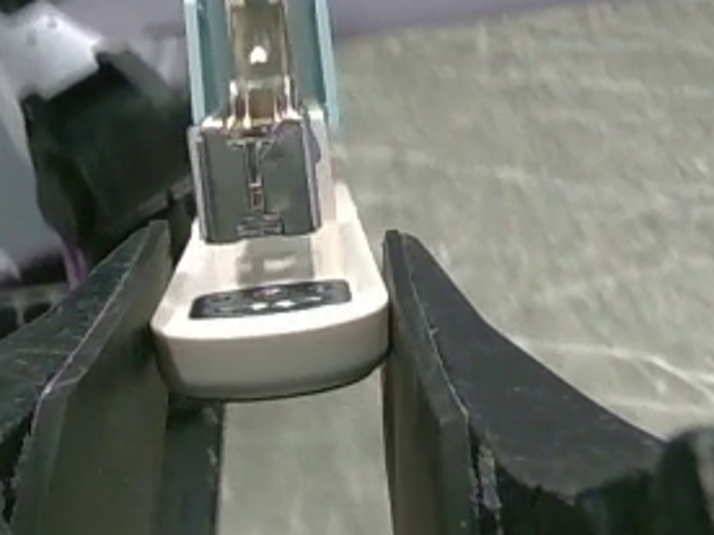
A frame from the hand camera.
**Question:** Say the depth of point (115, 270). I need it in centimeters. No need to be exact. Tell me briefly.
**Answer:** Seen from the camera, point (115, 270) lies at a depth of 12 cm.

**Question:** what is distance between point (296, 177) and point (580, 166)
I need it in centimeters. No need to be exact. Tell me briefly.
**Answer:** In the real scene, point (296, 177) and point (580, 166) are separated by 51 cm, point to point.

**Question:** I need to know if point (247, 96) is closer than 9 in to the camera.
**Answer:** yep

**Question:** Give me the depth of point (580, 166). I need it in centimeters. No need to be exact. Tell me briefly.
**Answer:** Point (580, 166) has a depth from the camera of 63 cm.

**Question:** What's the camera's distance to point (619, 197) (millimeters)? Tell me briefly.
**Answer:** The distance between the lens and point (619, 197) is 610 mm.

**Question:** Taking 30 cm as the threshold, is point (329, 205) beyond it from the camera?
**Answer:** nope

